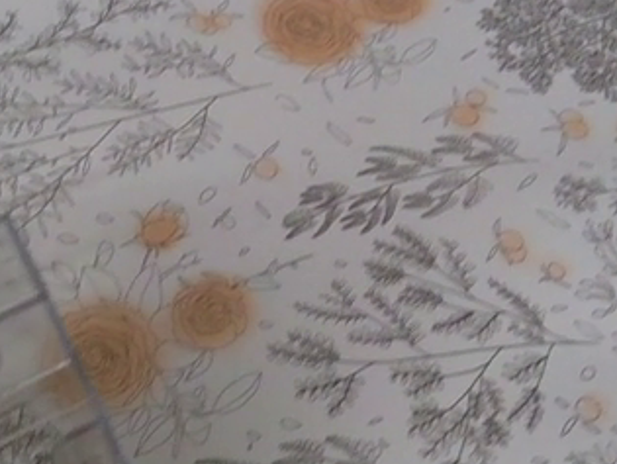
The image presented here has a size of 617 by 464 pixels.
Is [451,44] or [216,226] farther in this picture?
[451,44]

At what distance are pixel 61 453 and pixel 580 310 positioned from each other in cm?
19.5

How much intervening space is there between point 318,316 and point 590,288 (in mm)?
107

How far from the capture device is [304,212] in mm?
295

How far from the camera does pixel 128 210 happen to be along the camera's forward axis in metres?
0.284

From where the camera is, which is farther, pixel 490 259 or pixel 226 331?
pixel 490 259

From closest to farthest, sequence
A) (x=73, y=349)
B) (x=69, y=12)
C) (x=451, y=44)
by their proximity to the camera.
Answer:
1. (x=73, y=349)
2. (x=69, y=12)
3. (x=451, y=44)

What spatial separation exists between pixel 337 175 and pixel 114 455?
137 mm

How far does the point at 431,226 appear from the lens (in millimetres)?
300

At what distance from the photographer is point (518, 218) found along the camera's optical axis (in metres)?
0.308

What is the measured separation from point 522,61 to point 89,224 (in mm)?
201

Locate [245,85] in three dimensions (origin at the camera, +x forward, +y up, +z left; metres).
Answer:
(0.320, 0.060, 0.026)

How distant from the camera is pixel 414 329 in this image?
0.912ft

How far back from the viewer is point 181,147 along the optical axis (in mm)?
301

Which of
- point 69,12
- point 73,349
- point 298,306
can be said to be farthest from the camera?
point 69,12

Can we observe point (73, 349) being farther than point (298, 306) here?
No

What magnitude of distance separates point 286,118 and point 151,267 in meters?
0.086

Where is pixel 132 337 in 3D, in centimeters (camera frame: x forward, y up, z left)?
(26.0, -3.7, 6.1)

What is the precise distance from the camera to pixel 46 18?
32.2cm

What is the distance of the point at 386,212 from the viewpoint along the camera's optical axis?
0.300 metres

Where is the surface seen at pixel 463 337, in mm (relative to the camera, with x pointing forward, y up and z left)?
(279, -39, -56)

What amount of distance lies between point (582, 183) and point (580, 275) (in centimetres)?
4.3

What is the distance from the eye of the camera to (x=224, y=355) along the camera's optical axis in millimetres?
262
